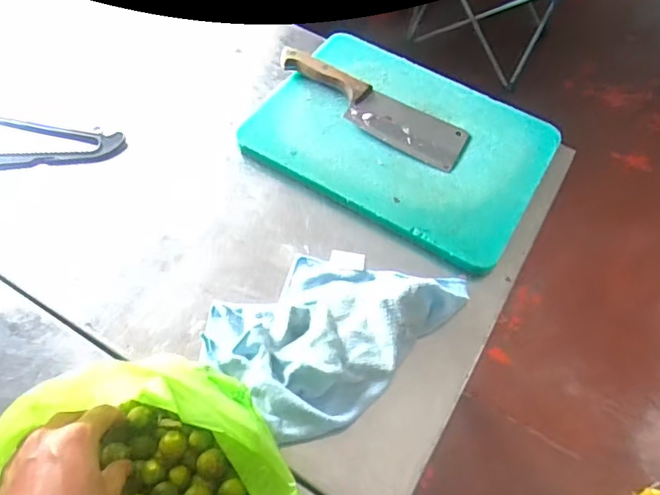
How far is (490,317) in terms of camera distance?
63.5cm

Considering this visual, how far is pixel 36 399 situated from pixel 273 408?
0.696ft

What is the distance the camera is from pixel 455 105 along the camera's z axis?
0.79 meters

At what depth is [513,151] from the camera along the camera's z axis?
2.465ft

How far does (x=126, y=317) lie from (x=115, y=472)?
19.4 centimetres

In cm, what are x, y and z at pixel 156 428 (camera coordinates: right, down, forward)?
(-16.4, 17.2, 50.6)

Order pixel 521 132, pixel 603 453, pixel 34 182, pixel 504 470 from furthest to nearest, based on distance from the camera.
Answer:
pixel 603 453
pixel 504 470
pixel 521 132
pixel 34 182

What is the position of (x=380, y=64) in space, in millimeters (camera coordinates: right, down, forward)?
(78, -283, 828)

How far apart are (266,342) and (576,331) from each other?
46.91 inches

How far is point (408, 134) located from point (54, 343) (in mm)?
513

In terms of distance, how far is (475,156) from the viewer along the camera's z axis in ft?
2.42

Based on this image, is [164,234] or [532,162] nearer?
[164,234]

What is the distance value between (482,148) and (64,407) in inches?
23.45

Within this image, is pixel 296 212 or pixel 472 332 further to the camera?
pixel 296 212

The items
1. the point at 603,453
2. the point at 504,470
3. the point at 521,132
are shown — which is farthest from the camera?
the point at 603,453

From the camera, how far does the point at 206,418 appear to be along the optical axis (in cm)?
44.9

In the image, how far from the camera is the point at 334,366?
0.56 m

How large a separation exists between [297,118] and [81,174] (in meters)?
0.30

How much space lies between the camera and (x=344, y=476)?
52.0 centimetres

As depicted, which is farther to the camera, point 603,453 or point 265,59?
point 603,453

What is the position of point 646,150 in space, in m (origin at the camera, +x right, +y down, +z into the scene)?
(1.125, -0.344, 1.895)

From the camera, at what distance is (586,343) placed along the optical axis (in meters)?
1.47

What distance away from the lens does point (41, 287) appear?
1.982 ft
